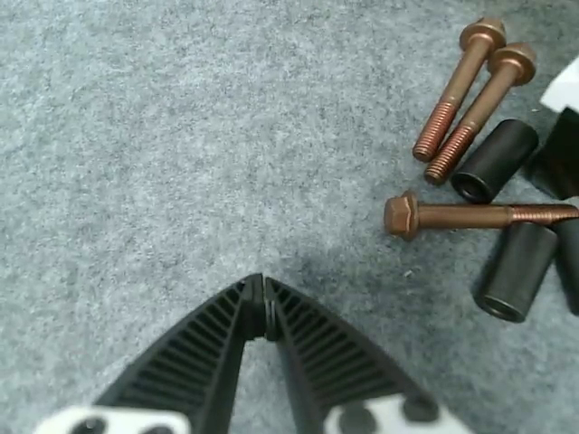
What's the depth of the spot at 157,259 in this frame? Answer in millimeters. It's 175 millimeters away.
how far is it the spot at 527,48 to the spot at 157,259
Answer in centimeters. It comes to 18 centimeters.
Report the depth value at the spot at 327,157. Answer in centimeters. Maybe 19 centimeters.
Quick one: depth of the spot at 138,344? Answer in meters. It's 0.16 meters away.
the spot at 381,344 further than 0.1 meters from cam yes
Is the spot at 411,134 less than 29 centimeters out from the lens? yes
